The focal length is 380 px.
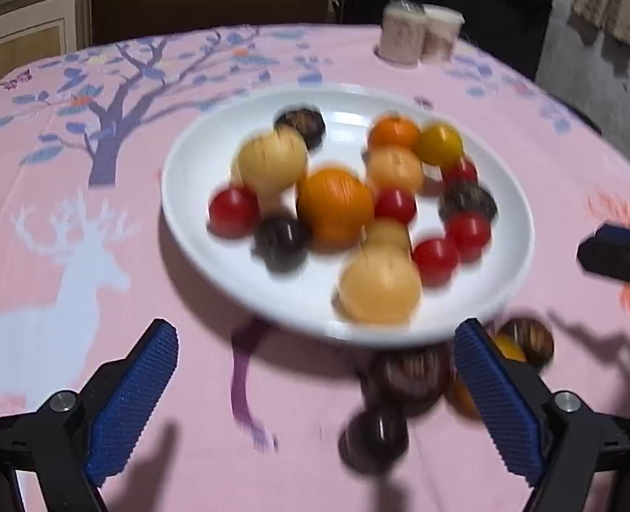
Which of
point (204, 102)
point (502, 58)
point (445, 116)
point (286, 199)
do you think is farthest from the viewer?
point (502, 58)

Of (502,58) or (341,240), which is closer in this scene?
(341,240)

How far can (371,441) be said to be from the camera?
14.4 centimetres

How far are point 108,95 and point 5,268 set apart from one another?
0.26 metres

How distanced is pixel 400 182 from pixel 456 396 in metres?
0.14

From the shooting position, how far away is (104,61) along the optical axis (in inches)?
16.85

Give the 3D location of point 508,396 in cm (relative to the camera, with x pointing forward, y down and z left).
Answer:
(7.9, 3.5, -4.7)

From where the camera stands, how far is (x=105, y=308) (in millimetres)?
193

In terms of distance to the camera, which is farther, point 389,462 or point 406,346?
point 406,346

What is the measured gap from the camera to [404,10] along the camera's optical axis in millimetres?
442

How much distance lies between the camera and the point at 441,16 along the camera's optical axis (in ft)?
1.51

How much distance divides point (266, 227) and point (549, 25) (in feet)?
6.24

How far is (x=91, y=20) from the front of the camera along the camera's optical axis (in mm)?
902

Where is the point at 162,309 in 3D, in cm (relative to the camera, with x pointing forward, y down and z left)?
(20.1, 3.2, 8.6)

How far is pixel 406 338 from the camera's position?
16.4 cm

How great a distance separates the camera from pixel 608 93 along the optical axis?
112.6cm

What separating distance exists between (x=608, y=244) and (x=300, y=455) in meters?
0.17

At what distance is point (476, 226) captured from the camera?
0.22 metres

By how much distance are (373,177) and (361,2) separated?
1157mm

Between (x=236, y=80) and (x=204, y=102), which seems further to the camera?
(x=236, y=80)

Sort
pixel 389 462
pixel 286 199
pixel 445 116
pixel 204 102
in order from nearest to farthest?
pixel 389 462, pixel 286 199, pixel 204 102, pixel 445 116

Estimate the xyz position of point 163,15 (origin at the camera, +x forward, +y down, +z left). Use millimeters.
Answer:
(995, -790, 510)

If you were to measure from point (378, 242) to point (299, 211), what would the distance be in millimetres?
49
